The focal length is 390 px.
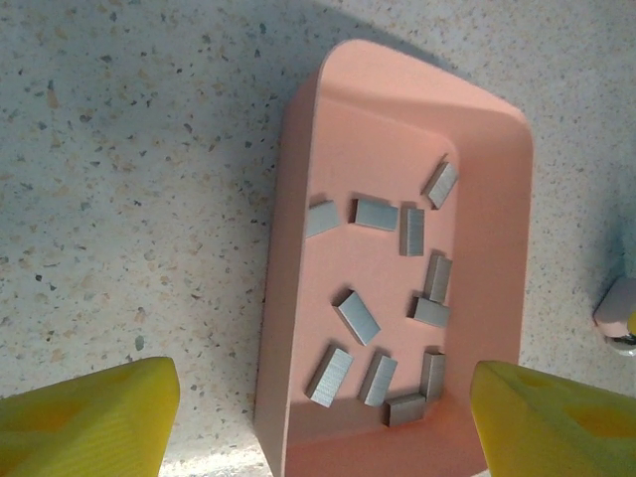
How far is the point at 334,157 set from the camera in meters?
0.187

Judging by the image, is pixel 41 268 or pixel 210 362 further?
pixel 210 362

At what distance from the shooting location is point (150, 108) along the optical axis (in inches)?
5.81

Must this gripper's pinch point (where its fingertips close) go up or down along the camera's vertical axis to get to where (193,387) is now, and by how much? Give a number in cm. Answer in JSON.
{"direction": "down", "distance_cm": 2.7}

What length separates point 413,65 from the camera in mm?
157

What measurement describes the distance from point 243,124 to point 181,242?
0.057m

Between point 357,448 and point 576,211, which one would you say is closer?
point 357,448

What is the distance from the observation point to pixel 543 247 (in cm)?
28.2

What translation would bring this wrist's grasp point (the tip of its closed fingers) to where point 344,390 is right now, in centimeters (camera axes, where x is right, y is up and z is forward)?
(1.2, -4.2, 10.0)

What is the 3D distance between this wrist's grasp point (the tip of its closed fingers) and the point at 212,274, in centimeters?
8.4

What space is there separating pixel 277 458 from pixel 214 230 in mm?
90

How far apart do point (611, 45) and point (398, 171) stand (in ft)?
0.890

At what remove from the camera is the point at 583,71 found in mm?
305

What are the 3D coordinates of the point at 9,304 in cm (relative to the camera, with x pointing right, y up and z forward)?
(-10.3, -2.2, 12.7)

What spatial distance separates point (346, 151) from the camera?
190mm

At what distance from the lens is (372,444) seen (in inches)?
7.51

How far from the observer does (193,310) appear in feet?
0.517

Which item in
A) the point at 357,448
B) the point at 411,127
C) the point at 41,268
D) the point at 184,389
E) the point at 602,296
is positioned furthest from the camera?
the point at 602,296

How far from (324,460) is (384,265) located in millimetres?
96

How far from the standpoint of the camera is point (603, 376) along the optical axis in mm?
333

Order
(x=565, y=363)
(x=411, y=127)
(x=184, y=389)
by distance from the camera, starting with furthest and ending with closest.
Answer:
1. (x=565, y=363)
2. (x=411, y=127)
3. (x=184, y=389)

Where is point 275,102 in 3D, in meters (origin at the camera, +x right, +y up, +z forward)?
(-0.019, 0.061, 0.173)

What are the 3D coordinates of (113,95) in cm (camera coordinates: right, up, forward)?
(-7.5, 5.2, 14.1)

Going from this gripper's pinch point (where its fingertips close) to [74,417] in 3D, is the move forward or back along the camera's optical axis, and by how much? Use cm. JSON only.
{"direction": "back", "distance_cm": 2.8}

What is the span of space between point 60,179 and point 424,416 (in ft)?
0.689

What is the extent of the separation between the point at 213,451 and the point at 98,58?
16.1 cm

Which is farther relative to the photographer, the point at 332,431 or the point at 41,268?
the point at 332,431
